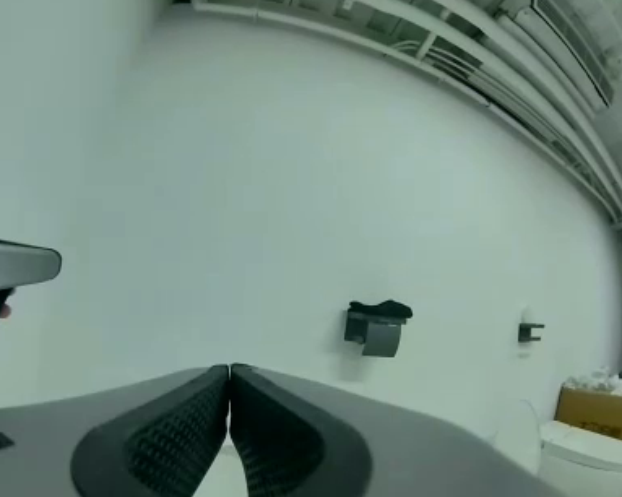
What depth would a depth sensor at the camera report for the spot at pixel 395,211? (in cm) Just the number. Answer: 101.6
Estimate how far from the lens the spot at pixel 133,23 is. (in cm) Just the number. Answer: 62.7
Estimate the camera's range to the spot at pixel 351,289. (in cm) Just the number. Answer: 87.7
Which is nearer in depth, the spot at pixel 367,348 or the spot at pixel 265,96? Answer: spot at pixel 367,348
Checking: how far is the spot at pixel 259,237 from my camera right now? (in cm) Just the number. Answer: 79.3
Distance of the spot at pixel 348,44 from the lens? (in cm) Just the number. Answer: 120.3
